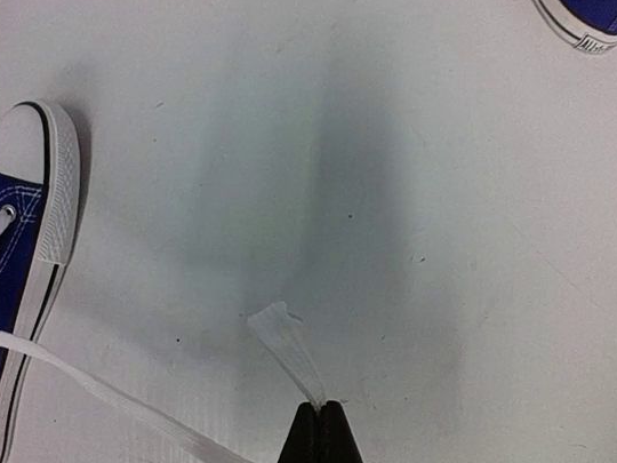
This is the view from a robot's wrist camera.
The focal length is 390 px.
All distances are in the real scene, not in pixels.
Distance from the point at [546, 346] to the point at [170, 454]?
around 20.1 cm
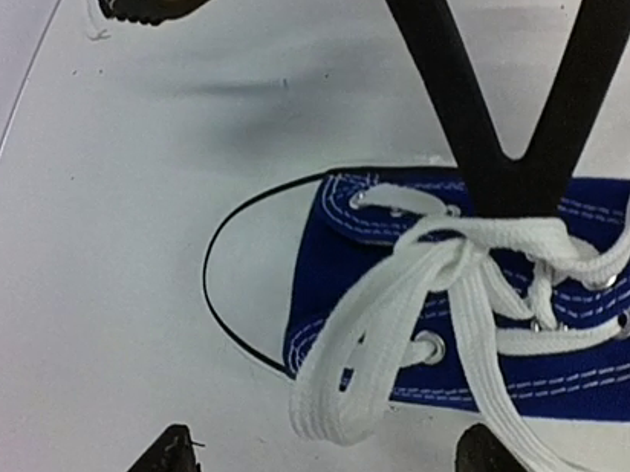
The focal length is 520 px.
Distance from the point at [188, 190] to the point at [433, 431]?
around 17.5 cm
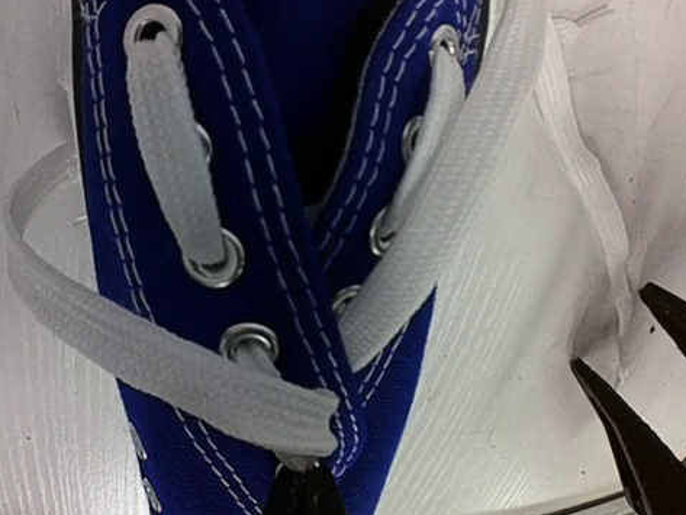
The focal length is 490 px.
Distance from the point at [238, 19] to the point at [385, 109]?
around 2.6 cm
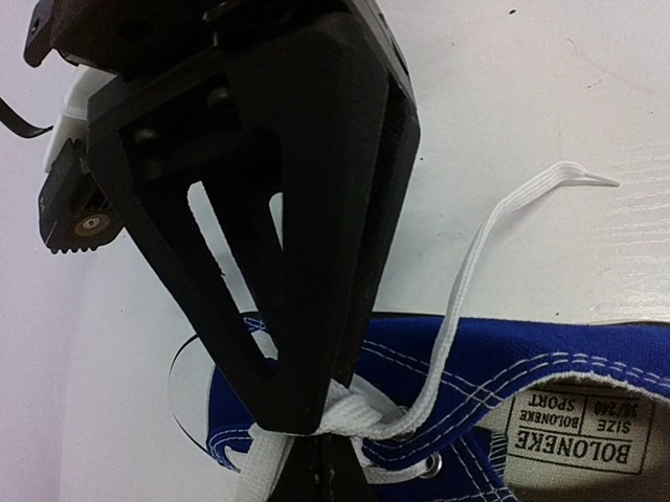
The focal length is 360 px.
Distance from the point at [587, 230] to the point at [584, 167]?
around 2.9 cm
